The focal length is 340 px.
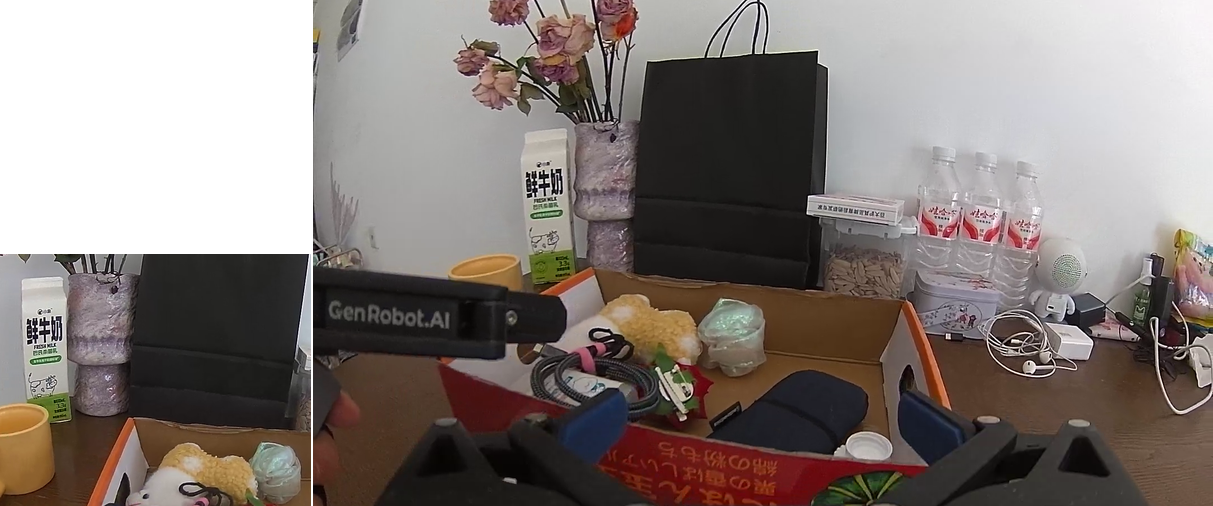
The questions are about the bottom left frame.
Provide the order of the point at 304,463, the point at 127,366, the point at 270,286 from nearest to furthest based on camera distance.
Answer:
the point at 304,463 → the point at 270,286 → the point at 127,366

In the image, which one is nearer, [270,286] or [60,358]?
[270,286]

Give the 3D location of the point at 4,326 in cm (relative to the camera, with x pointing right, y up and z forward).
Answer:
(-34.2, 12.6, 70.6)

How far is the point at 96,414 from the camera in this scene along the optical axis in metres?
0.586

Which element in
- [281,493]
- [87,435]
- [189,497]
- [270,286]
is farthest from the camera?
[87,435]

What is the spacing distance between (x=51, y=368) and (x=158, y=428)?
0.230 m

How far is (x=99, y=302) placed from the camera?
523 mm

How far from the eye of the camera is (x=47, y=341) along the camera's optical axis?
0.515 m

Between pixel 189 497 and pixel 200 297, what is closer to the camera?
pixel 189 497

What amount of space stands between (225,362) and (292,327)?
11.7 cm

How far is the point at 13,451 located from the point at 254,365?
0.361 meters

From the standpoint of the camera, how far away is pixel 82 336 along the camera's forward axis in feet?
1.768

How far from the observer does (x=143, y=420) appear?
1.295 ft

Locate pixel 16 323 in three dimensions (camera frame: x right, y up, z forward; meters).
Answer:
(-0.308, 0.127, 0.698)

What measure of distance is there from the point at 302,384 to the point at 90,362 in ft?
1.118

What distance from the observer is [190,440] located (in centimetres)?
39.4

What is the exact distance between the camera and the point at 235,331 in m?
0.502

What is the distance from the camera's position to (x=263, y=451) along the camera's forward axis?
14.11 inches

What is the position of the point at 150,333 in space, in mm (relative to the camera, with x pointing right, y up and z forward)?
(-10, 72, 534)

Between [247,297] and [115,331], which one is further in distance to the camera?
[115,331]

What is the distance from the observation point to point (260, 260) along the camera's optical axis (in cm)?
47.0

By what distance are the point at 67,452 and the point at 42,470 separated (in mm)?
89

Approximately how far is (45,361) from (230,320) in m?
0.291
